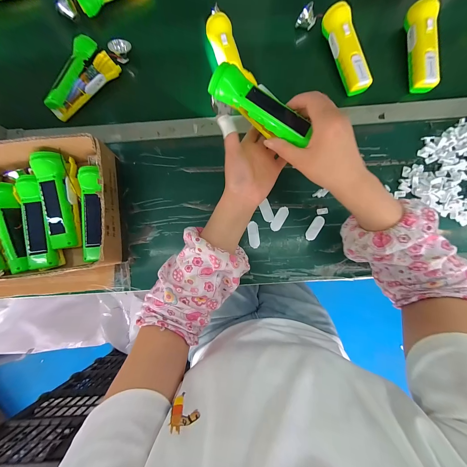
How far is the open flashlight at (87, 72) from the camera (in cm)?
41.6
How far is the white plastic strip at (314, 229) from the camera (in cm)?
39.4
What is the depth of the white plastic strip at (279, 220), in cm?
39.6
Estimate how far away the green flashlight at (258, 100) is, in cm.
27.7
